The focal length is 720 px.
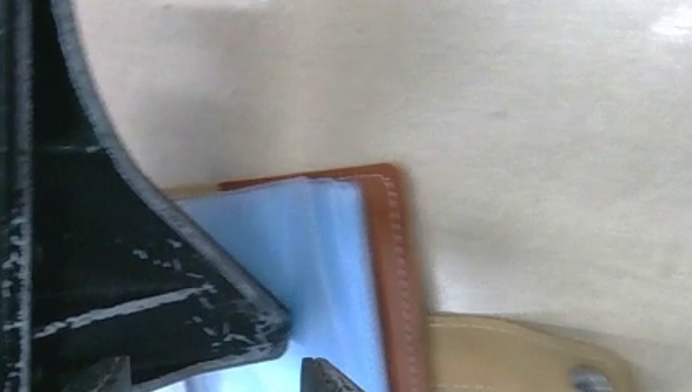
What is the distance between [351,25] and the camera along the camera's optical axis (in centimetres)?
19.4

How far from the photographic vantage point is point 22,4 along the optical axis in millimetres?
121

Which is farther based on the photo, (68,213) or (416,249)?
(416,249)

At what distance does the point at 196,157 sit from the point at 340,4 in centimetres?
6.4

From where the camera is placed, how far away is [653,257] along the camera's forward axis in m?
0.172

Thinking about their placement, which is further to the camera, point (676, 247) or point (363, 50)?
point (363, 50)

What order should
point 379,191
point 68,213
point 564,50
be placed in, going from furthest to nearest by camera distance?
point 379,191
point 564,50
point 68,213

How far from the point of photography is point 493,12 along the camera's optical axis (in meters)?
0.179

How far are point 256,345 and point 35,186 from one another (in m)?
0.075

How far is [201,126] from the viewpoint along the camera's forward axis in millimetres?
219

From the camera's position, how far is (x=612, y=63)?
170 millimetres

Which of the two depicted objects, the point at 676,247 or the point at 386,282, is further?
the point at 386,282

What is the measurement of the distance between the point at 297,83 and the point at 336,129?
0.018 meters

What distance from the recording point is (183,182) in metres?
0.225

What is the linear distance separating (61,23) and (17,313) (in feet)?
0.188

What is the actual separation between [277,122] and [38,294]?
8.6cm

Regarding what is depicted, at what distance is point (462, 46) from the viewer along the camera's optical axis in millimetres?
183

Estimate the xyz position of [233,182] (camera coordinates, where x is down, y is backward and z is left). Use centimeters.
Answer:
(-0.4, -21.7, 3.5)

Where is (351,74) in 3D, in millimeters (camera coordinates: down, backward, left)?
(-32, -196, -1)

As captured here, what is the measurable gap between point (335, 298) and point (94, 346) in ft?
0.221

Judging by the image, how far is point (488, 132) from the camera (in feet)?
0.601

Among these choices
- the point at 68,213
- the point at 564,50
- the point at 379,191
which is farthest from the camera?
the point at 379,191

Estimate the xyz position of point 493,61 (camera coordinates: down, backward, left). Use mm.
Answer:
(-31, -181, -34)
